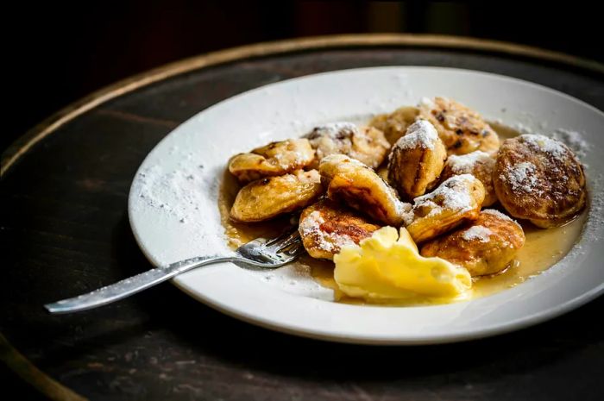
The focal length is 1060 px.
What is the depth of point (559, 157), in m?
0.61
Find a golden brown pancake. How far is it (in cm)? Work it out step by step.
Location: (480, 244)
Endpoints: (422, 255), (524, 235)
Apparent size = √((524 − 422)² + (255 − 235)²) = 104 px
Actual size ≈ 5.5 cm
Depth = focal length × actual size / apparent size = 1060 × 5.5 / 104 = 56.1 cm
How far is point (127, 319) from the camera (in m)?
0.54
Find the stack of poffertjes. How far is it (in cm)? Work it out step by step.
Location: (415, 183)
Endpoints: (229, 170), (586, 191)
Apparent size = √((586 − 229)² + (191 − 170)²) = 358 px
Actual size ≈ 20.4 cm
Depth = focal length × actual size / apparent size = 1060 × 20.4 / 358 = 60.4 cm
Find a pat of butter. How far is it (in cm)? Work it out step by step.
Location: (396, 270)
Endpoints: (334, 260), (470, 280)
Apparent size = √((470 − 334)² + (280 − 260)²) = 137 px
Actual size ≈ 6.9 cm
Depth = focal length × actual size / apparent size = 1060 × 6.9 / 137 = 53.4 cm
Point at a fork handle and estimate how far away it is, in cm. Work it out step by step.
Location: (132, 285)
Endpoints: (49, 311), (239, 258)
Apparent size = √((239 − 49)² + (311 − 258)²) = 197 px
Actual size ≈ 9.5 cm
Depth = focal length × actual size / apparent size = 1060 × 9.5 / 197 = 51.1 cm
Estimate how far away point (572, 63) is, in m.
0.78
